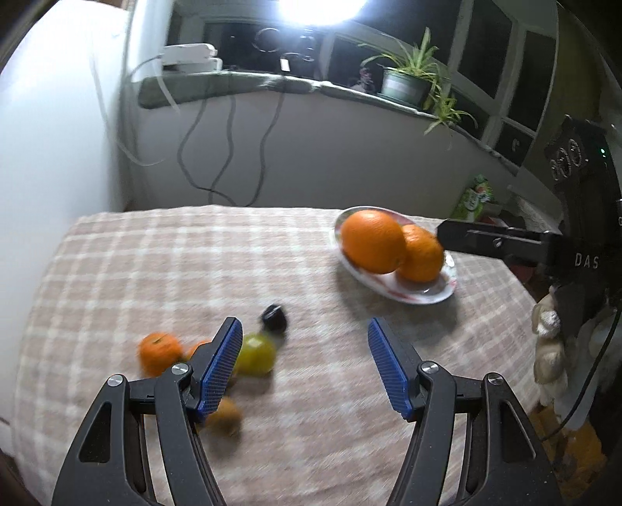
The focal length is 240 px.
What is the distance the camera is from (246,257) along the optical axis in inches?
10.68

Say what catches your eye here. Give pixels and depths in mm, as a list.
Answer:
- potted spider plant (408,82): 524 mm

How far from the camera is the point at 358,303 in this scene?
254 mm

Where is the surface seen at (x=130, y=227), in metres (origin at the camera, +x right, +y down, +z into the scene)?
(-0.243, -0.042, 0.262)

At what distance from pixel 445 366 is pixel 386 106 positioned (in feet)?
2.060

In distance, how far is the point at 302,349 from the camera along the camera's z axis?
20.1cm

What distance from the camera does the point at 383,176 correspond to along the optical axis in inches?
27.21

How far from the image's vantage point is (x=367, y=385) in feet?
0.599

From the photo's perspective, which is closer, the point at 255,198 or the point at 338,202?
the point at 255,198

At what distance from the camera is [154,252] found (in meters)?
0.244

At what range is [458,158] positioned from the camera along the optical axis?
0.698 m

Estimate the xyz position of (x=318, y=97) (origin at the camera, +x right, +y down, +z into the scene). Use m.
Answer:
(0.029, -0.389, 0.485)

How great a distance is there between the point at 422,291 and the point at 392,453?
0.186m

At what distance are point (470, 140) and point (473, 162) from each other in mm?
105

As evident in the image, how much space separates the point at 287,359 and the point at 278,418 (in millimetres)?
53

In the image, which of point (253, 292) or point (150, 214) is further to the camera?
point (150, 214)

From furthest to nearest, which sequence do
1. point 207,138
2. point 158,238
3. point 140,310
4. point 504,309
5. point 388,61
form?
point 388,61, point 207,138, point 504,309, point 158,238, point 140,310

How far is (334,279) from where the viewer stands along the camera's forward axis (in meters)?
0.273
